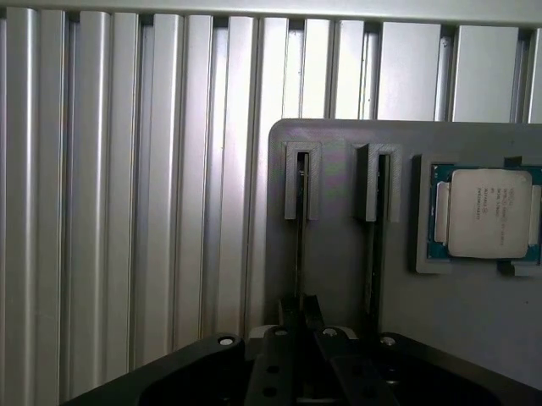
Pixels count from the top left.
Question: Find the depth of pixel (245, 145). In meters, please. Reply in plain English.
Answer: The estimated depth of pixel (245, 145) from the camera is 0.178 m.

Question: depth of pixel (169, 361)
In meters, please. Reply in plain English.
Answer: From the viewpoint of this photo, pixel (169, 361) is 0.088 m away.

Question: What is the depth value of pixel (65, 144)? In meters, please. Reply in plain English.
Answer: Measured from the camera, pixel (65, 144) is 0.183 m away.

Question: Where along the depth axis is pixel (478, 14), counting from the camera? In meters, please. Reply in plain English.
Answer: The picture puts pixel (478, 14) at a depth of 0.171 m.

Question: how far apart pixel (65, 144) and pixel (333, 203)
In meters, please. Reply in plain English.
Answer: Taking depth into account, pixel (65, 144) and pixel (333, 203) are 0.150 m apart.

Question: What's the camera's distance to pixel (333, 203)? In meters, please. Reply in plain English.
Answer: Judging by eye, pixel (333, 203) is 0.172 m from the camera.

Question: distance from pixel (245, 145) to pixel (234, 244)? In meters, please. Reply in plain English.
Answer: Pixel (245, 145) and pixel (234, 244) are 0.053 m apart.

